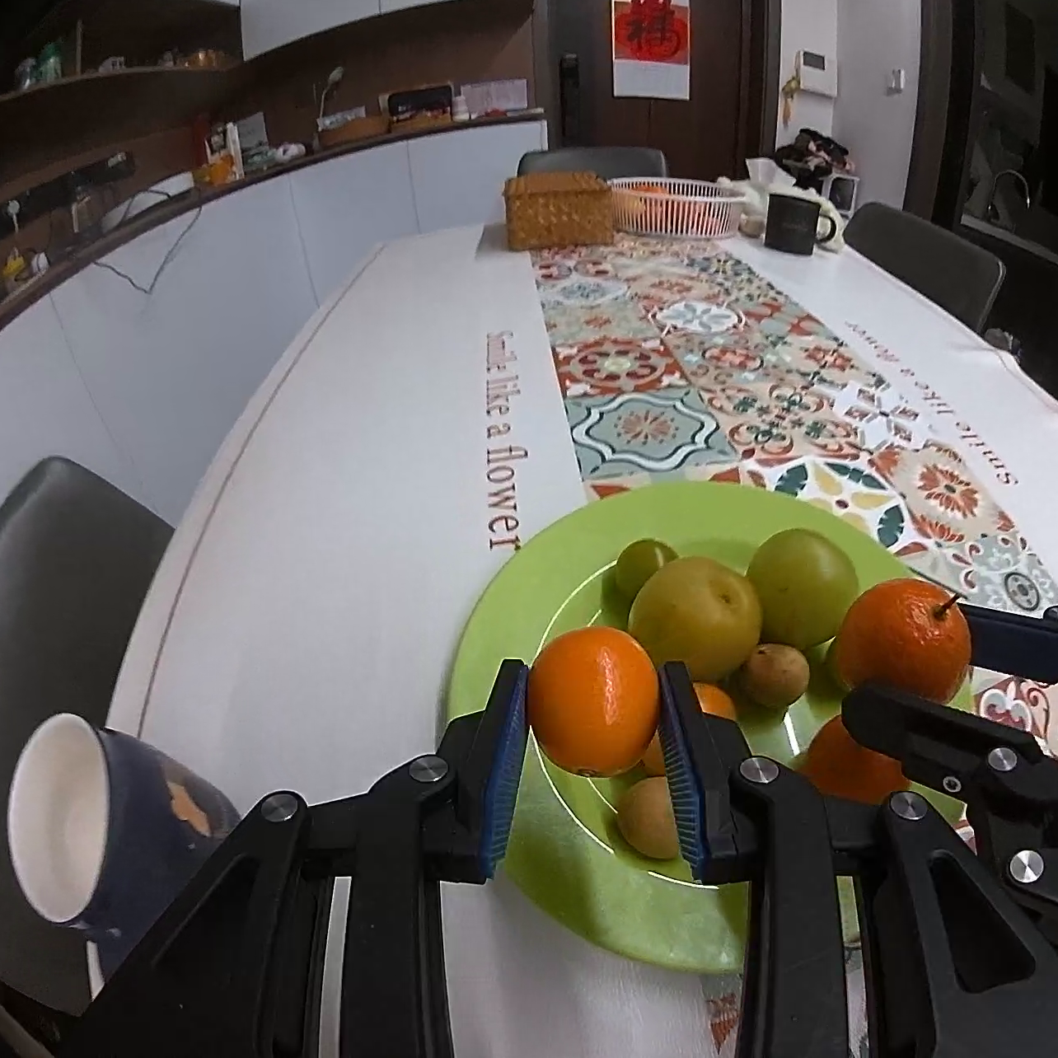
If the smooth orange @ (x=593, y=699) were slid straight toward the black mug @ (x=796, y=222), would it move left or right across the image?
A. left B. right
B. right
If a person has spotted the black mug @ (x=796, y=222), is looking rightward in the picture the right advice for finding the smooth orange @ (x=593, y=699)?
A. yes B. no
B. no
Compared with the smooth orange @ (x=593, y=699), does the black mug @ (x=796, y=222) have more room between it and the photo's top edge?
A. yes B. no
B. no
If the image is read out row by row starting from the top, is the black mug @ (x=796, y=222) reached after the smooth orange @ (x=593, y=699)?
A. no B. yes
A. no
If a ripple spread out evenly in all directions from the camera, which object would it pass second, the black mug @ (x=796, y=222) or the smooth orange @ (x=593, y=699)?
A. the smooth orange B. the black mug
B. the black mug
